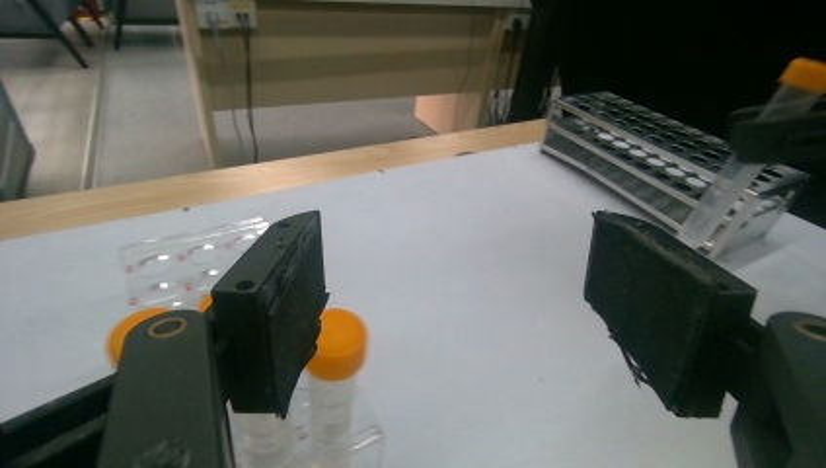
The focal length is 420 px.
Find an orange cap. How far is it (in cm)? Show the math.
Position in the image: (336, 361)
Edges: (331, 379), (349, 313)
Size in the image = √((349 - 331)² + (379 - 313)²) = 68 px
Physical size ≈ 2.1 cm
Depth = focal length × physical size / size in the image = 420 × 2.1 / 68 = 13.0 cm
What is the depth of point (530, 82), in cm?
150.4
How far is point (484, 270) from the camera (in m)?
0.352
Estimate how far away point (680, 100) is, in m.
1.049
